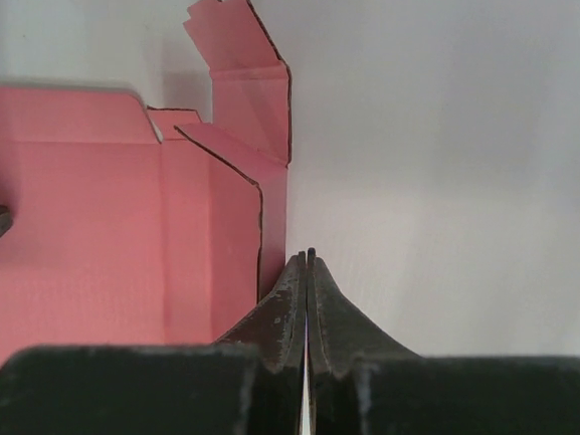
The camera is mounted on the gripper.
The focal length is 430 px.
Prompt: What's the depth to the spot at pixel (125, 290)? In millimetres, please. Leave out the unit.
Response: 215

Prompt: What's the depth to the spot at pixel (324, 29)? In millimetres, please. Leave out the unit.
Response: 203

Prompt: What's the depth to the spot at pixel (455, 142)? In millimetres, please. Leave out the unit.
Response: 235

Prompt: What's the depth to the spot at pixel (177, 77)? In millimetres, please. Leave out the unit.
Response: 195

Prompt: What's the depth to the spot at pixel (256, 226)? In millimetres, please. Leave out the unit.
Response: 197

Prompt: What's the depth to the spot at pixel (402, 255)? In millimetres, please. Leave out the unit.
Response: 246

